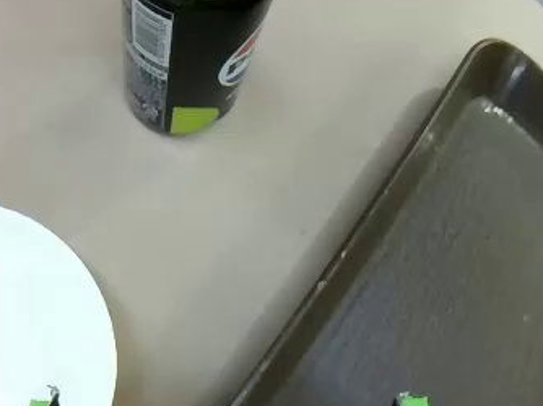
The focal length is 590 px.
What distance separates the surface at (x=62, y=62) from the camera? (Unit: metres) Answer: That's 0.264 m.
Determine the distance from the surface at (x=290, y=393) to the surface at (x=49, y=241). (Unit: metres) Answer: It comes to 0.122 m.
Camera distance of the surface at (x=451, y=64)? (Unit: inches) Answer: Depth: 12.1 in.
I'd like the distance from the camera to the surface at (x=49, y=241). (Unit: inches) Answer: I'd estimate 7.7 in.
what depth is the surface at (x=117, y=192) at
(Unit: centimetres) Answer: It's 25.4 cm away.
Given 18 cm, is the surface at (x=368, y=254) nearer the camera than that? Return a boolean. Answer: False
